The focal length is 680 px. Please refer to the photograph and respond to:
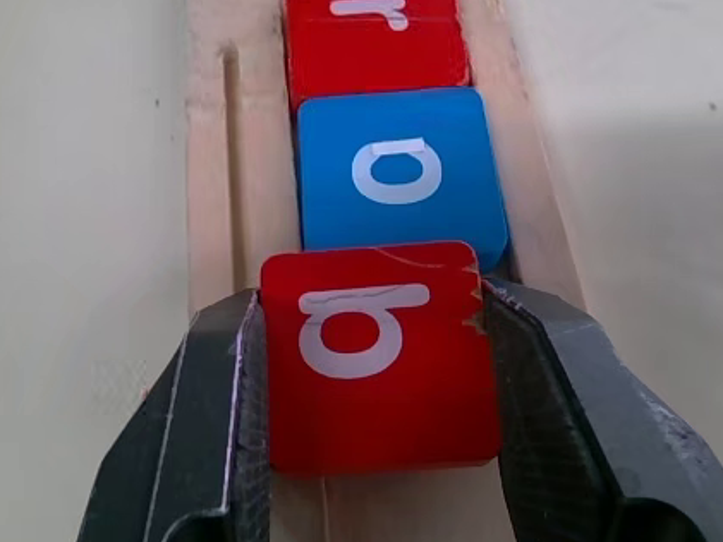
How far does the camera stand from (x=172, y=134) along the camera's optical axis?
131 mm

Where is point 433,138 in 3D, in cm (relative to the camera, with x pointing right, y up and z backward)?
(1.2, 2.3, -11.7)

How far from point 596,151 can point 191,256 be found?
7.8cm

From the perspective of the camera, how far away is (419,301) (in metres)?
0.098

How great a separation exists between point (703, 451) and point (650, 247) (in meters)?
0.065

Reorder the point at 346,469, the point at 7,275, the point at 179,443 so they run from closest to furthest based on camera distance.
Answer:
the point at 179,443 < the point at 346,469 < the point at 7,275

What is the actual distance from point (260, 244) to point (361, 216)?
0.061ft

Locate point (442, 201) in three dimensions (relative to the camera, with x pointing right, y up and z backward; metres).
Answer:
(0.013, 0.011, -0.113)

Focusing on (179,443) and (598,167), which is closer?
(179,443)

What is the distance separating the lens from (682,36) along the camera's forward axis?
0.467 feet

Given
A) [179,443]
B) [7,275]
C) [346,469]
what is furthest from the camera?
[7,275]

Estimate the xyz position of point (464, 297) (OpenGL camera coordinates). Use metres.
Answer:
(0.014, -0.004, -0.098)

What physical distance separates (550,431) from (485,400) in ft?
0.069

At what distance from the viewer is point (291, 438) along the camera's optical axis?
3.57 inches

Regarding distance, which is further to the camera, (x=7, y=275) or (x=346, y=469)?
(x=7, y=275)

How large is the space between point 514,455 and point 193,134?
0.263ft

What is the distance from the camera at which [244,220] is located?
118mm

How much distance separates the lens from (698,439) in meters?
0.065

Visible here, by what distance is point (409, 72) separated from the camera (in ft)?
0.403

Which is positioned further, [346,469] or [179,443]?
[346,469]

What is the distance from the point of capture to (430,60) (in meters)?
0.124

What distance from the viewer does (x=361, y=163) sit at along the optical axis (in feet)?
0.378

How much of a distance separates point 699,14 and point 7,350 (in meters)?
0.151
